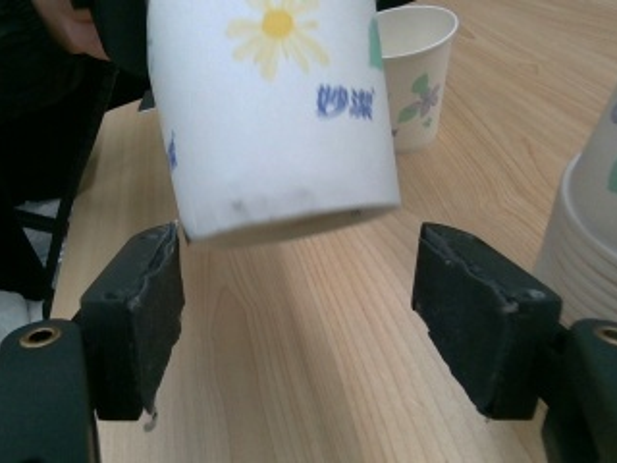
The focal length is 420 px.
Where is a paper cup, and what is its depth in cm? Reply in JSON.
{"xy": [267, 74], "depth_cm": 8.6}
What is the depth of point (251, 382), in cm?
21.8
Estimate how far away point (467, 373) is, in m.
0.08
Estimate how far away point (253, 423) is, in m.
0.20
